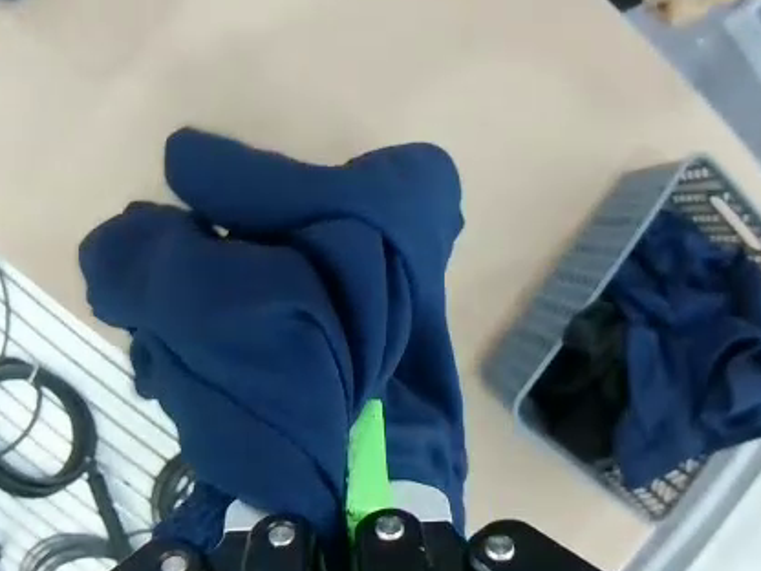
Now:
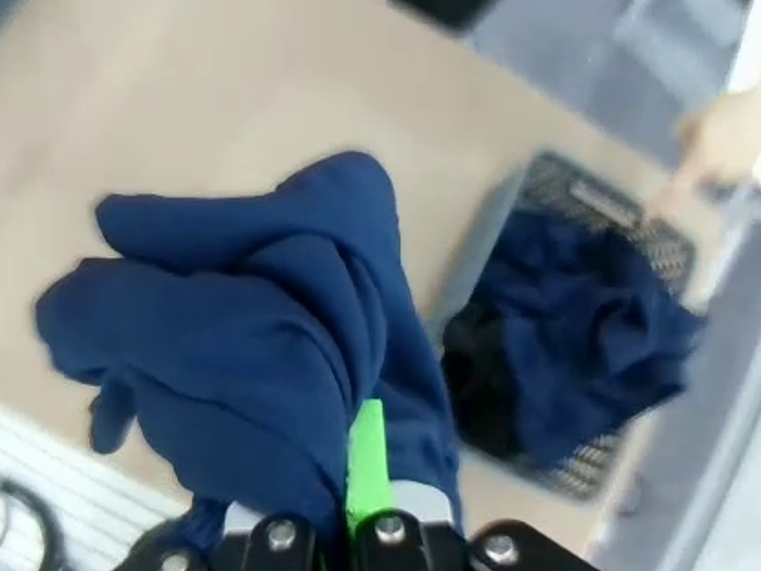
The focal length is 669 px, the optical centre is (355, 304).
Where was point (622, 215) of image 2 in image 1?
[756, 237]
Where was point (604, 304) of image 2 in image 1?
[738, 340]
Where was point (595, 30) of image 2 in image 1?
[716, 16]
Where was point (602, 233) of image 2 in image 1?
[733, 252]
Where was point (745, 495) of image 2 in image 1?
[750, 513]
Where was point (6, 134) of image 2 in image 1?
[116, 1]
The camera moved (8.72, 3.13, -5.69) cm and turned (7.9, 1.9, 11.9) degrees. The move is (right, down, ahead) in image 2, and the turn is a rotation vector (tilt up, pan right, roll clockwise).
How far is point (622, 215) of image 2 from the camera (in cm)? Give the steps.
Match in image 1: (756, 237)
Lens distortion: too large to triangulate
Estimated depth ≈ 66.9 cm
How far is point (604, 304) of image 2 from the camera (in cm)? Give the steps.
Match in image 1: (738, 340)
Lens distortion: too large to triangulate
Estimated depth ≈ 54.7 cm
